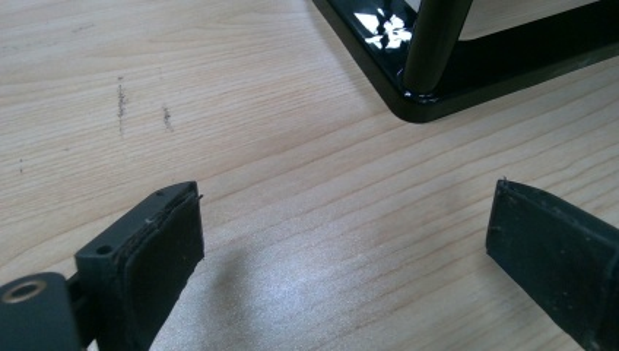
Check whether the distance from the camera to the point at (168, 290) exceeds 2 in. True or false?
true

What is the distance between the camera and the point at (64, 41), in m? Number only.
0.184

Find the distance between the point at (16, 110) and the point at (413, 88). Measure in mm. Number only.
190

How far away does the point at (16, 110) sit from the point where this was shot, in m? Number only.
0.155

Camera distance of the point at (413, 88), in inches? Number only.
5.3

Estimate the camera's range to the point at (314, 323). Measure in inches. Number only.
4.0

